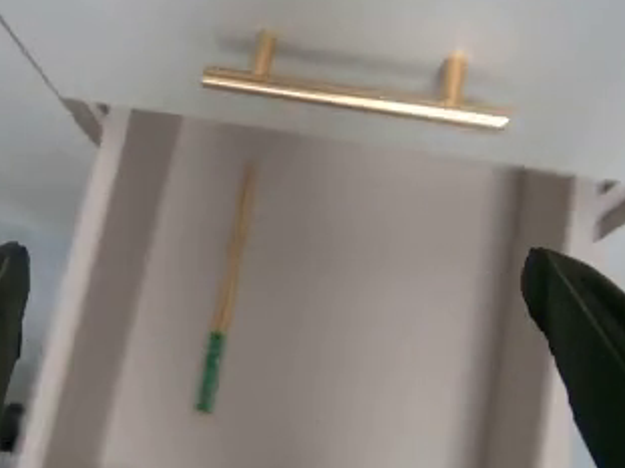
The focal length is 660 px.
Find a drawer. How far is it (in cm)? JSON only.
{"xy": [374, 364], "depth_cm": 58.5}
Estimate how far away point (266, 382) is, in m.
0.59
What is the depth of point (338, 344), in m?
0.59
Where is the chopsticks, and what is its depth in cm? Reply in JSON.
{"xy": [226, 294], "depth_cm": 59.9}
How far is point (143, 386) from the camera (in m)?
0.59
